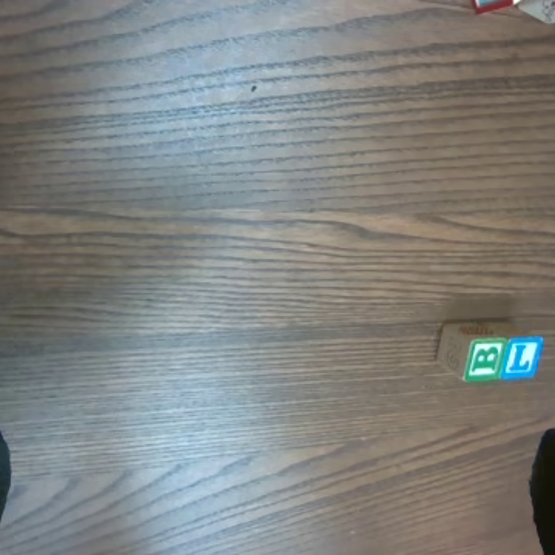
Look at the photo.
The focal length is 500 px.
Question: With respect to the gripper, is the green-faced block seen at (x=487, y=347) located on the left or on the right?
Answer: Right

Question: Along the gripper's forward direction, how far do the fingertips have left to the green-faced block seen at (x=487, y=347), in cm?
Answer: 20.2 cm

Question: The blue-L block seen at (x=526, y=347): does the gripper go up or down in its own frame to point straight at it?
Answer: Down

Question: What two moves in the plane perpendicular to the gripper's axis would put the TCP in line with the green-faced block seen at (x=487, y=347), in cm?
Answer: 14.7 cm right, then 11.1 cm down

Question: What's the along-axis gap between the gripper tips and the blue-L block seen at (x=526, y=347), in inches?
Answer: 8.2 in

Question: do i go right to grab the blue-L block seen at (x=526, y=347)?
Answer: Yes

